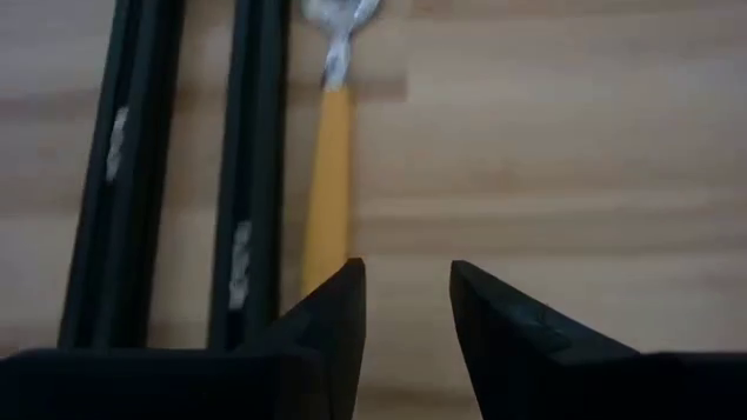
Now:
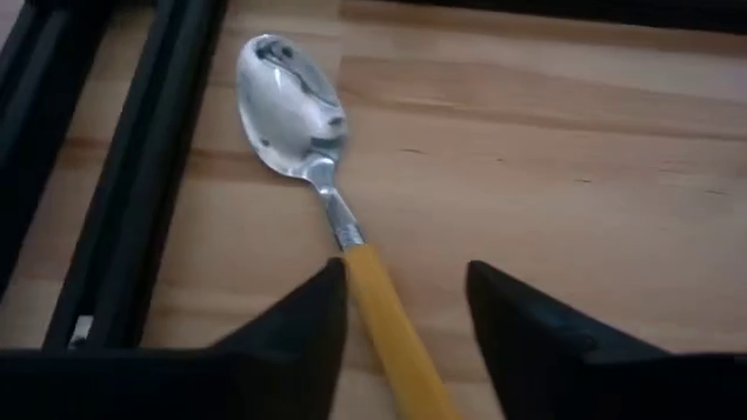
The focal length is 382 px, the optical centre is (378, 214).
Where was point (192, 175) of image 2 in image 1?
[298, 100]
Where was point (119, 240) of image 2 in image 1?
[256, 156]
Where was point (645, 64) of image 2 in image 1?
out of view
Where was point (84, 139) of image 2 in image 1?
[194, 82]
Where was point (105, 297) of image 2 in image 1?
[255, 204]
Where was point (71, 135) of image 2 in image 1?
[182, 80]
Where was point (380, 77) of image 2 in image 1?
out of view
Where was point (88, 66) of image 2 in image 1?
[183, 16]
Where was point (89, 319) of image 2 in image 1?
[246, 224]
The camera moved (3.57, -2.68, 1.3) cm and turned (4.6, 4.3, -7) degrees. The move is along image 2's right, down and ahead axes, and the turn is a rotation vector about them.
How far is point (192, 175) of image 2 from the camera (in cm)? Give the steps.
In image 1: (298, 100)
Lens distortion: small
Corrected for the turn = (298, 100) rotated by (-4.6, -4.3, 7) degrees = (282, 120)
Disparity in x = 282 - 192 = 90 px
Pixels from centre = 282 - 378 = -96 px
Depth = (focal length * move right - pixels from centre * move ahead) / disparity = (382 * 3.57 - (-96) * 1.3) / 90 = (1363.74 - (-124.8)) / 90 = 1488.54 / 90 = 16.5 cm
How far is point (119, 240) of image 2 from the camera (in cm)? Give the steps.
In image 1: (256, 156)
Lens distortion: small
Corrected for the turn = (256, 156) rotated by (-4.6, -4.3, 7) degrees = (231, 170)
Disparity in x = 231 - 119 = 112 px
Pixels from centre = 231 - 378 = -147 px
Depth = (focal length * move right - pixels from centre * move ahead) / disparity = (382 * 3.57 - (-147) * 1.3) / 112 = (1363.74 - (-191.1)) / 112 = 1554.84 / 112 = 13.9 cm
